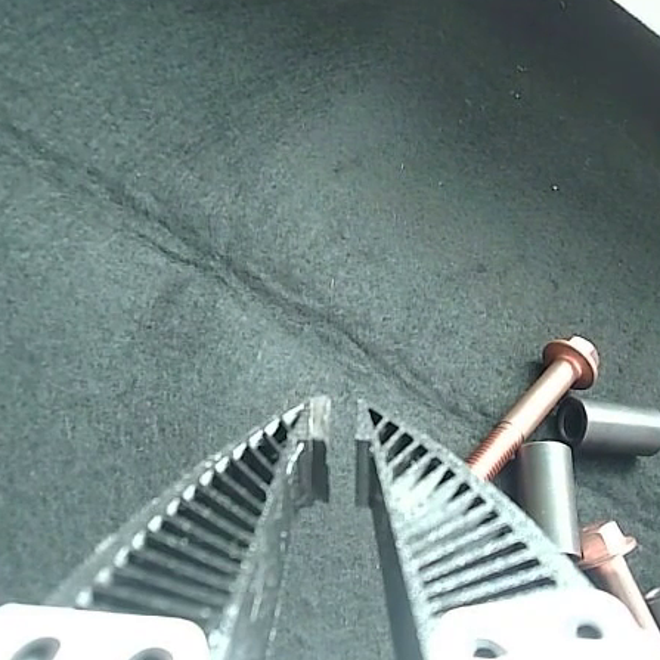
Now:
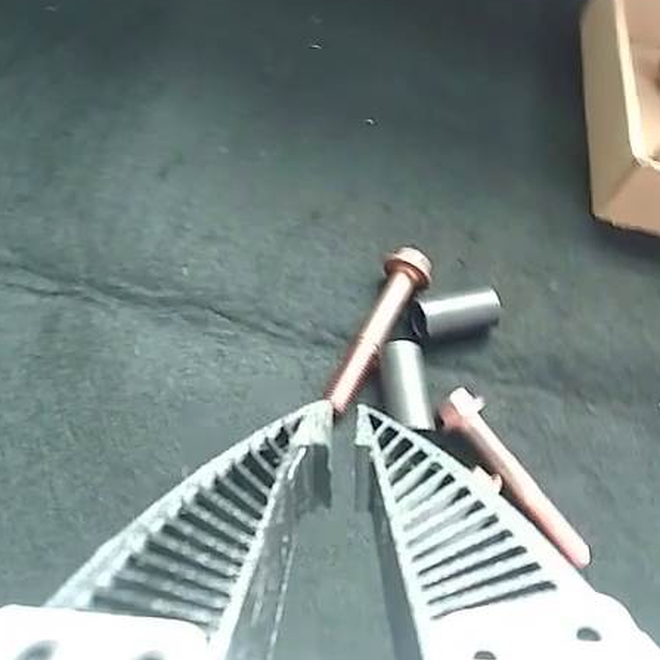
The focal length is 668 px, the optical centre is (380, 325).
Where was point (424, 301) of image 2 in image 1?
[588, 404]
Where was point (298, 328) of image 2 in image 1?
[436, 387]
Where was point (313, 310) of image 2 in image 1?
[456, 372]
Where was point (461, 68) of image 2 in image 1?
[654, 163]
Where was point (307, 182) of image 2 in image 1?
[479, 229]
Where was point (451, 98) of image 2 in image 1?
[639, 190]
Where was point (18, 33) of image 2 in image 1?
out of view
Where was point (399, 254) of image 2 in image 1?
[570, 341]
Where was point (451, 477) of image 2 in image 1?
on the gripper
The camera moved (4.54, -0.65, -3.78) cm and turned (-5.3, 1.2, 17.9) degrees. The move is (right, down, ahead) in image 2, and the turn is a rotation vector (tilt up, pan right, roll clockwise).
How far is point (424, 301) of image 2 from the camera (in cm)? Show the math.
Match in image 1: (588, 404)
Lens distortion: small
Corrected for the turn = (588, 404) rotated by (5.3, -1.2, -17.9) degrees = (577, 278)
Disparity in x = 577 - 424 = 153 px
Pixels from centre = 577 - 380 = 197 px
Depth = (focal length * move right - pixels from centre * move ahead) / disparity = (668 * 4.54 - 197 * (-3.78)) / 153 = (3032.72 - (-744.66)) / 153 = 3777.38 / 153 = 24.7 cm
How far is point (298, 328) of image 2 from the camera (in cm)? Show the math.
Match in image 1: (436, 387)
Lens distortion: small
Corrected for the turn = (436, 387) rotated by (5.3, -1.2, -17.9) degrees = (429, 308)
Disparity in x = 429 - 298 = 131 px
Pixels from centre = 429 - 380 = 49 px
Depth = (focal length * move right - pixels from centre * move ahead) / disparity = (668 * 4.54 - 49 * (-3.78)) / 131 = (3032.72 - (-185.22)) / 131 = 3217.94 / 131 = 24.6 cm
